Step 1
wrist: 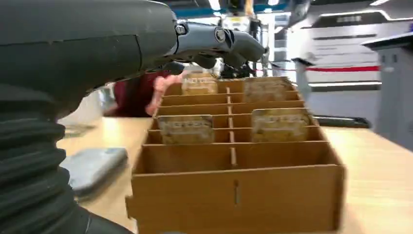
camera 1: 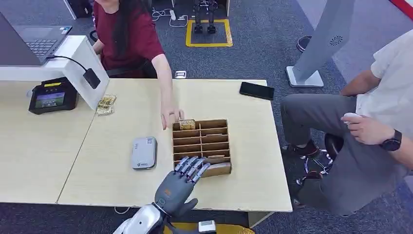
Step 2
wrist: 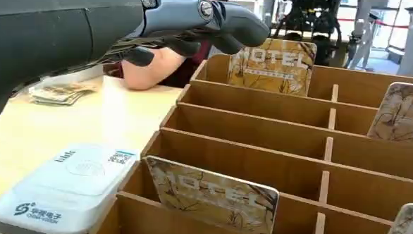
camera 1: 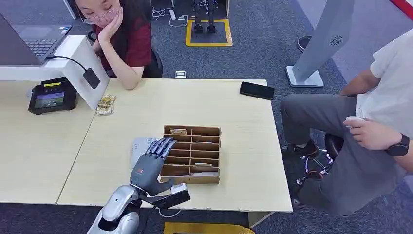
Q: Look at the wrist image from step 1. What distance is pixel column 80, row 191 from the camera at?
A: 10.9 in
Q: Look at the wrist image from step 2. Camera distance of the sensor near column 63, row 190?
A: 10.2 in
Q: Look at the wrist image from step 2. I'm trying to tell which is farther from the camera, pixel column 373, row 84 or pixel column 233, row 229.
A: pixel column 373, row 84
